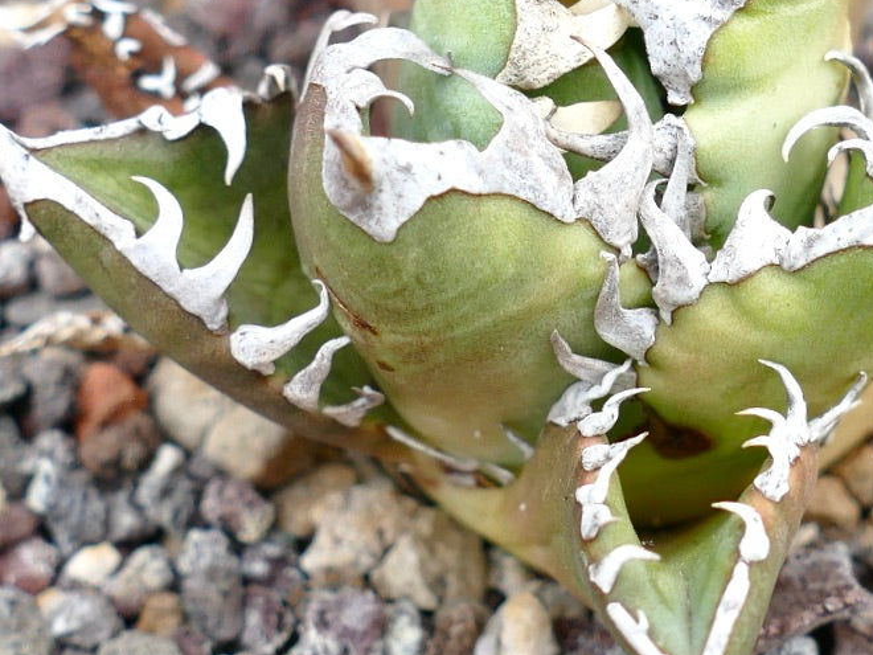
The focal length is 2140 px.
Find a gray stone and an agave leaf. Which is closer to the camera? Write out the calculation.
Gray stone: pixel (345, 635), depth ≈ 17.4 cm
Agave leaf: pixel (446, 215), depth ≈ 13.9 cm
Depths: 13.9 < 17.4
Closer: agave leaf
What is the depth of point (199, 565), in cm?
17.9
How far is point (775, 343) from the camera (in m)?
0.147
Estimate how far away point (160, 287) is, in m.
0.150
